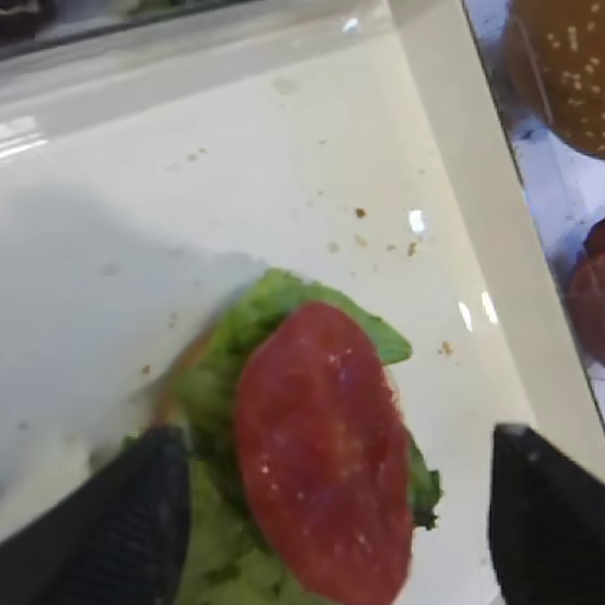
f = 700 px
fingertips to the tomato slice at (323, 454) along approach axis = 1.9 inches
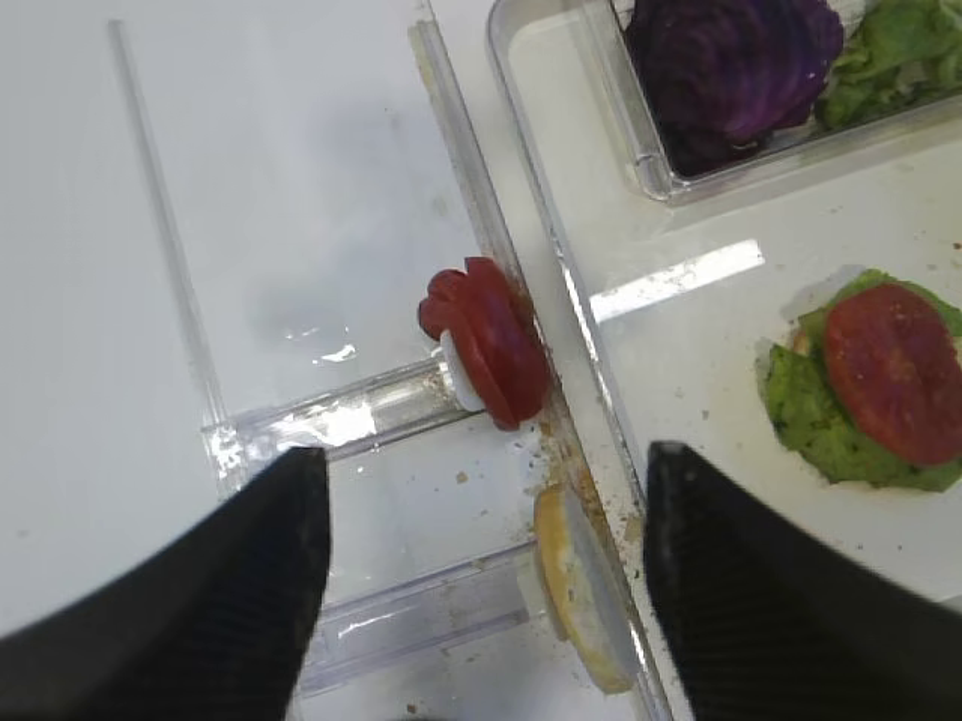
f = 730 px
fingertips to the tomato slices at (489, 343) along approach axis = 7.8 inches
